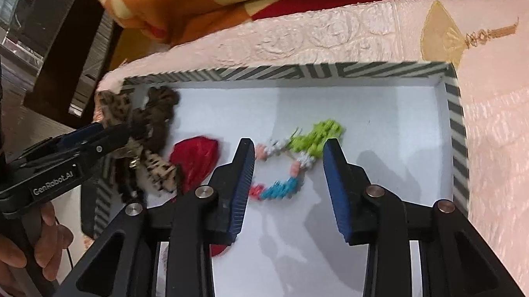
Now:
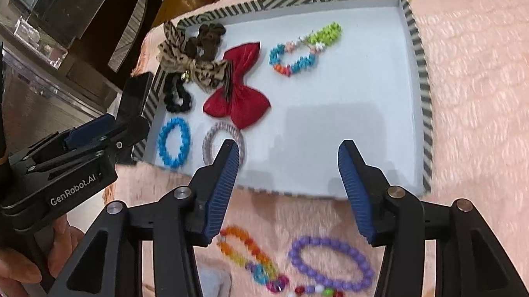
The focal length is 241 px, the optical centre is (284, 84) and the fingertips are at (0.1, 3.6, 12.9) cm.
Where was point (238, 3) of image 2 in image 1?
[186, 70]
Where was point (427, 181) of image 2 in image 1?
out of view
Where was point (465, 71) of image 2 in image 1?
[509, 204]
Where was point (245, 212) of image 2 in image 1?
out of view
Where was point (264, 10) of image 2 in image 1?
[225, 81]
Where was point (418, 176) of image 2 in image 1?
out of view
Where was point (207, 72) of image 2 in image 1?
[155, 171]
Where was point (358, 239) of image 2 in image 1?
out of view
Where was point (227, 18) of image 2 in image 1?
[179, 83]
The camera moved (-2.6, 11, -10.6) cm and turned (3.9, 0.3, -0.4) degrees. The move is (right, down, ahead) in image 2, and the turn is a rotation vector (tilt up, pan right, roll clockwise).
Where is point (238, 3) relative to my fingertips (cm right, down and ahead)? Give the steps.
Match in image 1: (186, 70)
Lens distortion: small
Without the rotation = (186, 70) rotated by (-3.9, -0.3, 0.4) degrees = (185, 86)
Shift in y = 86 - 3 = 83 px
Pixels from centre = 86 - 84 = 2 px
Depth = (focal length * move down - pixels from centre * move ahead) / shift = (241 * 11 - 2 * (-10.6)) / 83 = (2651 - (-21.2)) / 83 = 2672.2 / 83 = 32.2 cm
Right of the camera: about -6.5 cm
Down from the camera: about -11.5 cm
Offset = (right, down, depth) - fingertips = (-6.5, -11.5, 32.2) - (0.1, 3.6, 12.9) = (-6.6, -15.1, 19.3) cm
Between the fingers? no
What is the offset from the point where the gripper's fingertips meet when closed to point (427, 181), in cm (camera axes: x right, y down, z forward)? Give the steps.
Match in image 1: out of view, so can't triangulate
Depth: about 14.7 cm
Right of the camera: about 10.7 cm
Down from the camera: about 7.3 cm
Offset = (right, down, depth) - fingertips = (10.7, 7.3, 14.7) - (0.1, 3.6, 12.9) = (10.6, 3.7, 1.8) cm
Between the fingers? no
